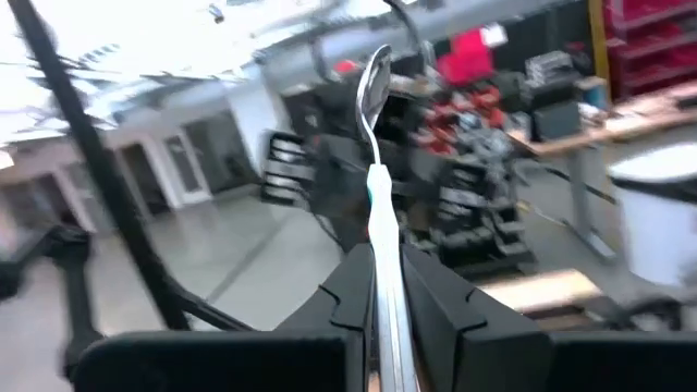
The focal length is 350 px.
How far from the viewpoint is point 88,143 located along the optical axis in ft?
1.799

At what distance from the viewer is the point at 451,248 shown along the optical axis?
215.1cm

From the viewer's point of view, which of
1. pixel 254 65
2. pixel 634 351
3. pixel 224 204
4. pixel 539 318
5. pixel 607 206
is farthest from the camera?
pixel 224 204

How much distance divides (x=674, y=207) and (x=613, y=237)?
0.586 meters

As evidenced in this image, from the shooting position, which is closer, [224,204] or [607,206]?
[607,206]

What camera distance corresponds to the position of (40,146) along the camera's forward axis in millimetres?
4618

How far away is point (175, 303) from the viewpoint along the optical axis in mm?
618

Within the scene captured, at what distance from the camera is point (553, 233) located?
8.007 feet

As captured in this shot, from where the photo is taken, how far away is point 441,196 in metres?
0.272

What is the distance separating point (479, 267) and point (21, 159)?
577.6 cm

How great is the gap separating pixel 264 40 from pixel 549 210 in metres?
4.156

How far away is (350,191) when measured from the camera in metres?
0.234

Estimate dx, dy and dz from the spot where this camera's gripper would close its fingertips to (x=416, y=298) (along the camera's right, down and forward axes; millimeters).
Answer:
(5, 6, -24)

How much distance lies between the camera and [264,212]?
5.228m

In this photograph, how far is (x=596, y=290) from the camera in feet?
2.021

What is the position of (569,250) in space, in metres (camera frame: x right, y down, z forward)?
(1.369, 0.330, 2.187)

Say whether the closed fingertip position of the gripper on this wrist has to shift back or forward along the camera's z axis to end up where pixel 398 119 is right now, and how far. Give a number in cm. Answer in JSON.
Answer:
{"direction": "forward", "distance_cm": 18.6}

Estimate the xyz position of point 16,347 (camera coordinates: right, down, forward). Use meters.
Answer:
(-3.171, 1.422, 3.318)

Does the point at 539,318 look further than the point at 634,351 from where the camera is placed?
Yes

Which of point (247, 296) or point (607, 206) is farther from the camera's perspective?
point (247, 296)

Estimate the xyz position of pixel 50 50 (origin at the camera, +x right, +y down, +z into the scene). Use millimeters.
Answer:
(-441, -217, 512)

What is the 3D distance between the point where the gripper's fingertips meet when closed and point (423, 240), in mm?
2116

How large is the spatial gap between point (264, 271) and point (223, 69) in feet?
10.401

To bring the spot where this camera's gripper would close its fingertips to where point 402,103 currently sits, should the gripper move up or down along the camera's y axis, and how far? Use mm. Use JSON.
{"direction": "up", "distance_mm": 96}

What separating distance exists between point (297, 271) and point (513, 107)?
6.968 ft

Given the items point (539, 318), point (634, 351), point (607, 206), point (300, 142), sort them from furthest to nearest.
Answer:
point (607, 206)
point (539, 318)
point (300, 142)
point (634, 351)

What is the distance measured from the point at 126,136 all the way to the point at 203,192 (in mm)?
1339
